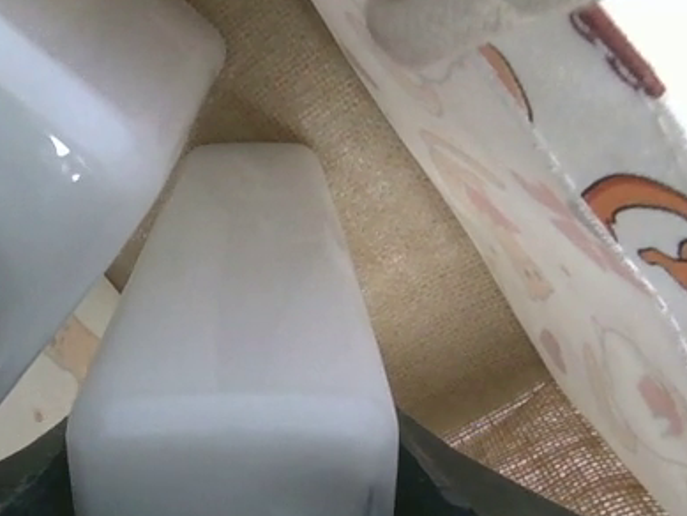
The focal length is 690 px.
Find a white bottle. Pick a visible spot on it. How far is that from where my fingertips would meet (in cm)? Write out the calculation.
Where the fingertips would meet: pixel (241, 409), depth ≈ 14.9 cm
White bottle: pixel (235, 430), depth ≈ 8.9 cm
Forward = object depth - fingertip depth = 8.9 - 14.9 = -6.0 cm
Right of the fingertips ≈ 0.0 cm
Down from the fingertips ≈ -0.5 cm
Distance = √(forward² + right² + down²) = √((-6.0)² + 0.0² + (-0.5)²) = 6.0 cm
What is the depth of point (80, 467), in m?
0.090
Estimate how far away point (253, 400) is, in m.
0.090
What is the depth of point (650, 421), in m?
0.160
